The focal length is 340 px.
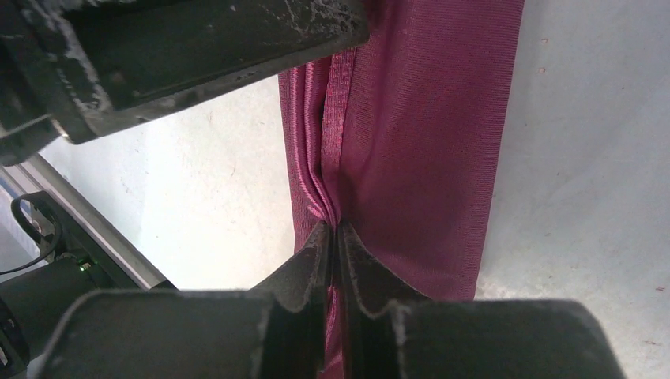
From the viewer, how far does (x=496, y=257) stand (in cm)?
12.7

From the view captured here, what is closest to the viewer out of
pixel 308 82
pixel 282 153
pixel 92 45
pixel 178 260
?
pixel 92 45

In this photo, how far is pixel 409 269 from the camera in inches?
5.46

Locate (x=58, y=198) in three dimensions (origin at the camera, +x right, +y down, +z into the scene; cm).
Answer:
(-24.6, 0.8, 29.7)

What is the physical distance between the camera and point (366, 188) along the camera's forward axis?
5.36 inches

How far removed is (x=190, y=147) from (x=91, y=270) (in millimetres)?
167

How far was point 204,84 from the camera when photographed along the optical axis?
7.9 centimetres

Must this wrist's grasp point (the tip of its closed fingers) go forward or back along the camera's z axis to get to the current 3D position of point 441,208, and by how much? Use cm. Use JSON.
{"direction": "back", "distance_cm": 2.3}

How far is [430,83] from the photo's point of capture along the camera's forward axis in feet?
0.38

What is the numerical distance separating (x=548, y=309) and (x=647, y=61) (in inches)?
3.83

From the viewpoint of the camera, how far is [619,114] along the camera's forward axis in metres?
0.10

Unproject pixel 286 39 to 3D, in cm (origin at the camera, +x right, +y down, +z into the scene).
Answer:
(-1.4, -4.1, 9.3)

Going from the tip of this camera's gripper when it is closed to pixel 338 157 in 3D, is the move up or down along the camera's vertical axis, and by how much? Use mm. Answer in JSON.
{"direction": "up", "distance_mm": 30}

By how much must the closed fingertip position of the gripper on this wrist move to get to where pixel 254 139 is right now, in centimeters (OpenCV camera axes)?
(-3.9, -4.2, 1.9)

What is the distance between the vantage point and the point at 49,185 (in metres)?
0.30

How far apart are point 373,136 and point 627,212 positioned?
84mm

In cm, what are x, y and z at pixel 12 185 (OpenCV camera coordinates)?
(-32.7, -0.5, 33.9)

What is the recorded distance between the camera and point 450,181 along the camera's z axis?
122mm

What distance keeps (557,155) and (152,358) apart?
119 millimetres

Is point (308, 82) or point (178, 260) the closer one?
point (308, 82)

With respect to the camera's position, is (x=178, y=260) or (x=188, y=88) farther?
(x=178, y=260)

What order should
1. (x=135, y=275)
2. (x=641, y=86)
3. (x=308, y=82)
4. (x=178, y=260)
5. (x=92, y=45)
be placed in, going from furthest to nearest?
(x=135, y=275) > (x=178, y=260) > (x=308, y=82) > (x=641, y=86) > (x=92, y=45)

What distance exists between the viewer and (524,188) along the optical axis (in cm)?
11.5

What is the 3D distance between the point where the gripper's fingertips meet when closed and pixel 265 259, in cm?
6.0

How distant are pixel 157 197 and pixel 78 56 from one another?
0.18 m

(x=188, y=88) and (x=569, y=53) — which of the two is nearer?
(x=188, y=88)
